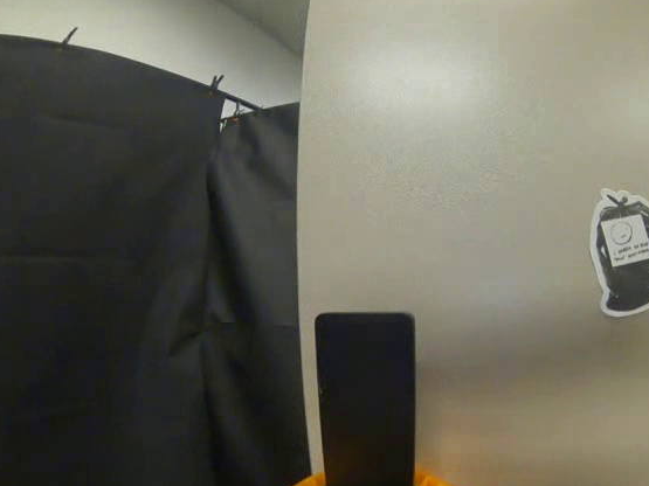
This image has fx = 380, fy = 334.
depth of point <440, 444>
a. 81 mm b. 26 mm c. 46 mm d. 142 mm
d. 142 mm
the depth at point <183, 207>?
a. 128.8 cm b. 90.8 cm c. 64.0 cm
a. 128.8 cm
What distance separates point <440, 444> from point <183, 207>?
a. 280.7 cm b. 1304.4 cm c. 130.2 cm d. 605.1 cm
c. 130.2 cm
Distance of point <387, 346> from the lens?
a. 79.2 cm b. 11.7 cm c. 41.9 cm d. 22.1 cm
b. 11.7 cm
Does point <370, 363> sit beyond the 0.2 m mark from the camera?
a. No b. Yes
a. No
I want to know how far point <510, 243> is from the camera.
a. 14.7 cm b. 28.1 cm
a. 14.7 cm
